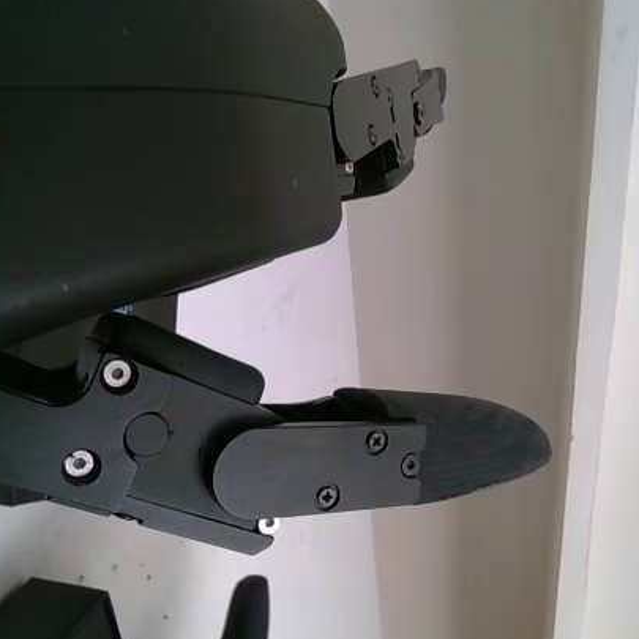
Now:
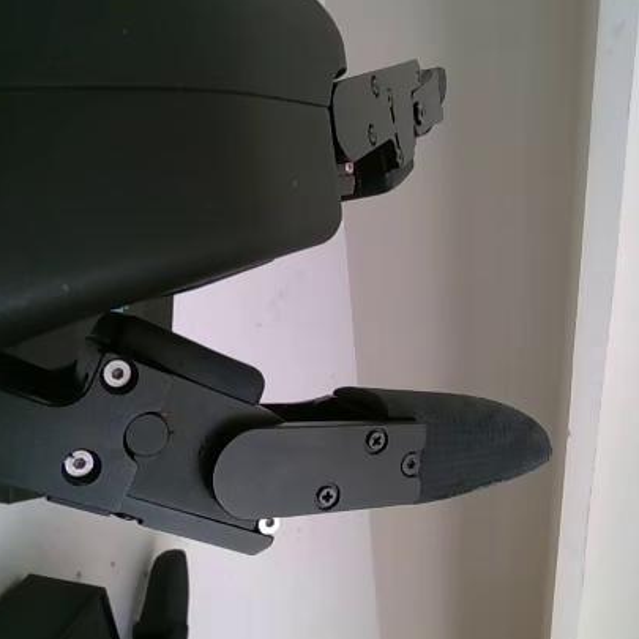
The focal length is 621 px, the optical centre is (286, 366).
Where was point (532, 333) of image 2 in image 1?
[535, 337]
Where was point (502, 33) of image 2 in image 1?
[506, 36]
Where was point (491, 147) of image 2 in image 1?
[494, 150]
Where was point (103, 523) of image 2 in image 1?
[104, 524]
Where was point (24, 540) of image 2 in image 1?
[26, 543]
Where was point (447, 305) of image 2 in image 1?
[449, 308]
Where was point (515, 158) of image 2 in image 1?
[518, 161]
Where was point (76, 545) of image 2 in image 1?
[78, 548]
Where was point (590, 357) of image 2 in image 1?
[594, 361]
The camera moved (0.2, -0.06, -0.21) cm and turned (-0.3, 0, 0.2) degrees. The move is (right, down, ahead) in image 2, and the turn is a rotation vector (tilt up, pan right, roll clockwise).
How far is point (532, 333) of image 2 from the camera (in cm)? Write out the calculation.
Match in image 1: (535, 337)
Lens distortion: small
Corrected for the turn = (535, 337) rotated by (0.3, 0, -0.2) degrees = (535, 333)
Shift in x = 535 - 532 = 3 px, too small to triangulate
Depth by eye ≈ 57.1 cm
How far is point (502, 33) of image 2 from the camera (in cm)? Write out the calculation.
Match in image 1: (506, 36)
Lens distortion: small
Corrected for the turn = (506, 36) rotated by (0.3, 0, -0.2) degrees = (505, 31)
Shift in x = 505 - 502 = 3 px, too small to triangulate
Depth by eye ≈ 48.1 cm
